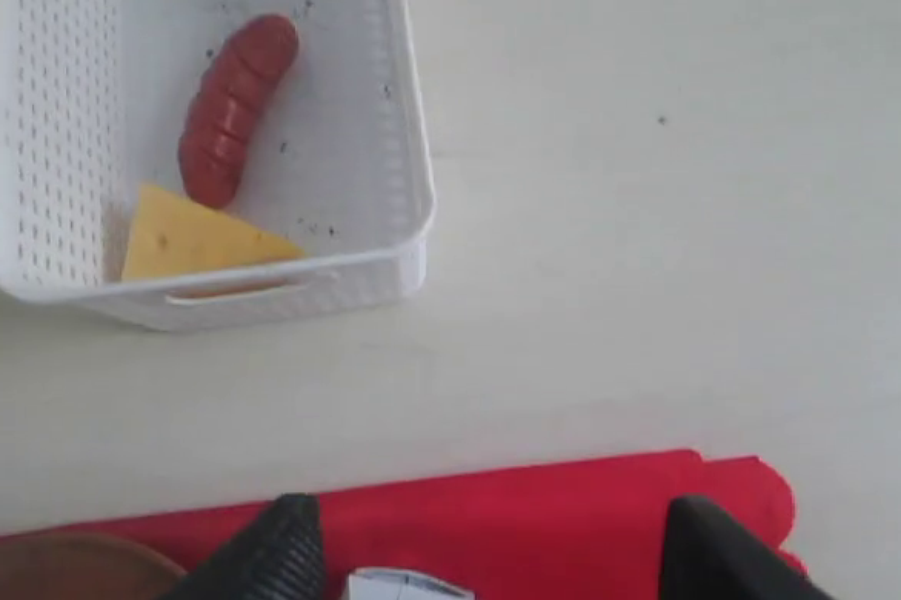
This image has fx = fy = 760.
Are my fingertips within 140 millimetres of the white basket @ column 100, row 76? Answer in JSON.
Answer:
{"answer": false}
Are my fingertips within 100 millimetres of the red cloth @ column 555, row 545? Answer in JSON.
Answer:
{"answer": false}
